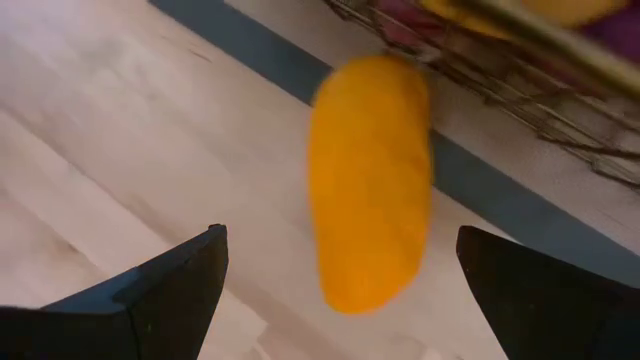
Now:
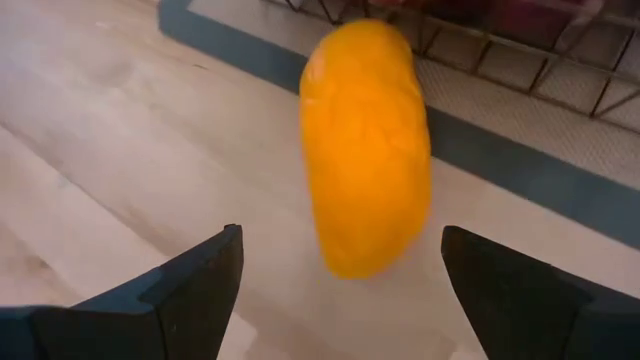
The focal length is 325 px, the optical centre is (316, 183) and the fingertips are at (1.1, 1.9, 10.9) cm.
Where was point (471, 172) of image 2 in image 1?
[467, 207]
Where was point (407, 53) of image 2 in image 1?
[423, 99]
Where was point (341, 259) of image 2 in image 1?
[338, 296]
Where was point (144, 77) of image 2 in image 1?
[137, 59]
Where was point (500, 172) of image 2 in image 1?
[493, 209]
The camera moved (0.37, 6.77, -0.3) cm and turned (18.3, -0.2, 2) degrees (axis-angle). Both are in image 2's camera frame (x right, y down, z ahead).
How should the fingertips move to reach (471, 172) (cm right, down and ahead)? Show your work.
Same point in image 1: (467, 207)
Lens distortion: small
Without the rotation = (467, 207) rotated by (-18.3, 0.2, -2) degrees = (483, 312)
Parallax in y = 312 - 172 = 140 px
Pixels from centre = 312 - 183 = 129 px
Depth = (focal length × move down - pixels from centre × move ahead) / parallax = (325 × 6.77 - 129 × (-0.3)) / 140 = (2200.25 - (-38.7)) / 140 = 2238.95 / 140 = 16.0 cm
Right of the camera = (x - centre x) × depth / focal length = (471 - 316) × 16.0 / 325 = 7.6 cm
Down from the camera = (y - centre y) × depth / focal length = (172 - 183) × 16.0 / 325 = -0.5 cm
Offset = (right, down, depth) - fingertips = (7.6, -0.5, 16.0) - (1.1, 1.9, 10.9) = (6.5, -2.4, 5.1) cm
If I closed now, would that point be between the fingertips? no
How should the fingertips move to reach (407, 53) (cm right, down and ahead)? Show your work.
Same point in image 1: (423, 99)
Lens distortion: small
Without the rotation = (423, 99) rotated by (-18.3, 0.2, -2) degrees = (420, 201)
Parallax in y = 201 - 53 = 148 px
Pixels from centre = 201 - 183 = 18 px
Depth = (focal length × move down - pixels from centre × move ahead) / parallax = (325 × 6.77 - 18 × (-0.3)) / 148 = (2200.25 - (-5.4)) / 148 = 2205.65 / 148 = 14.9 cm
Right of the camera = (x - centre x) × depth / focal length = (407 - 316) × 14.9 / 325 = 4.2 cm
Down from the camera = (y - centre y) × depth / focal length = (53 - 183) × 14.9 / 325 = -6.0 cm
Offset = (right, down, depth) - fingertips = (4.2, -6.0, 14.9) - (1.1, 1.9, 10.9) = (3.1, -7.9, 4.0) cm
If I closed now, would that point be between the fingertips? no
